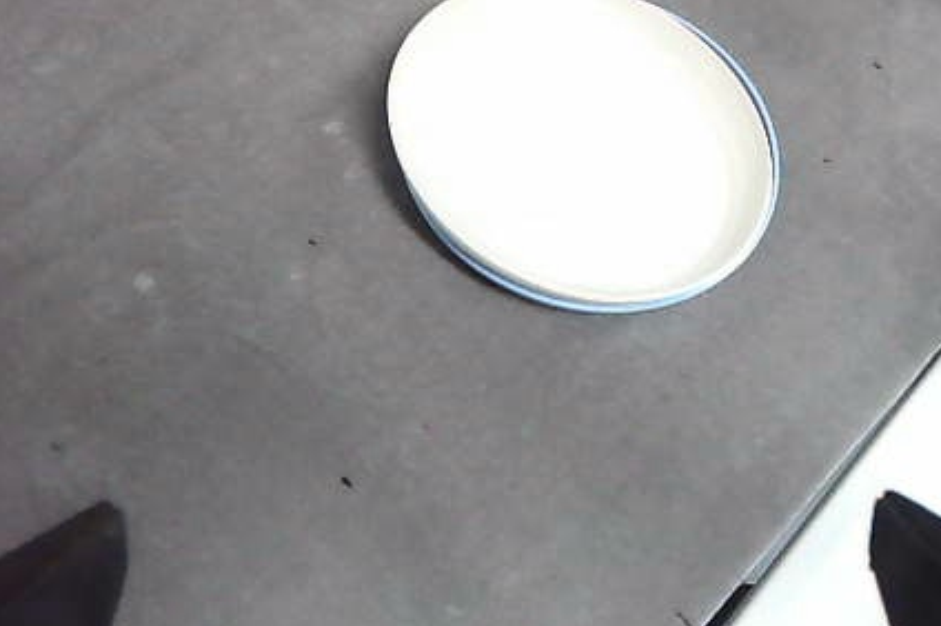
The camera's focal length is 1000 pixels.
Relative to my fingertips, how far to the side is the white plate seen at <587, 149>? (Unit: cm)
right by 4.4
How much farther forward along the gripper's pointing direction is the white plate seen at <587, 149> than the fingertips? (Unit: cm) Just the number.
41.8
